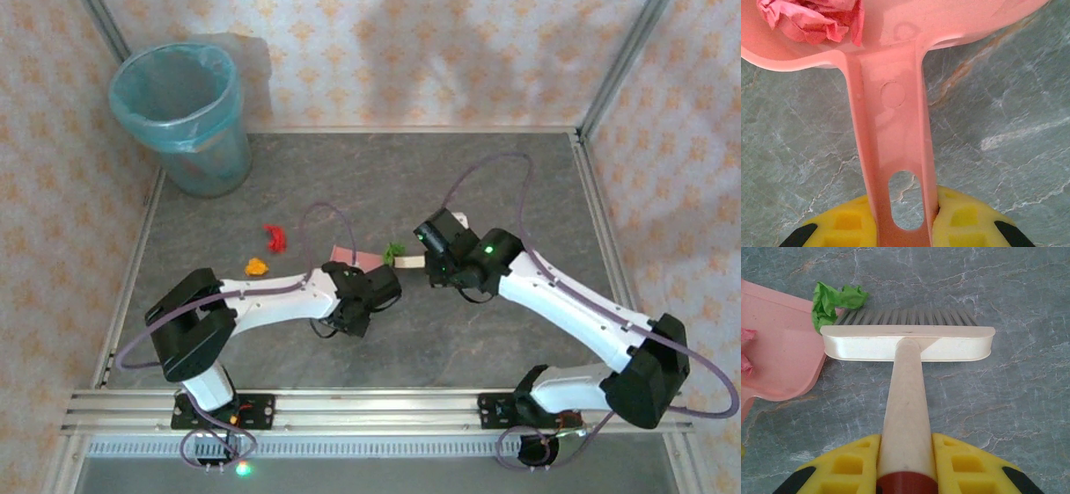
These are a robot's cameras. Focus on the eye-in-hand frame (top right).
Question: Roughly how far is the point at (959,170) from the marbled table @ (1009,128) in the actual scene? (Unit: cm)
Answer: 3.5

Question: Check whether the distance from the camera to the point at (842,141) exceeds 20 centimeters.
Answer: no

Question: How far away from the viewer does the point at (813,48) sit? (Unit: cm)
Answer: 10.1

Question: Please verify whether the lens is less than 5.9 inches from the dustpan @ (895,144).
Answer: yes

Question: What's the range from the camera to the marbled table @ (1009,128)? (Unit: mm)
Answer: 106

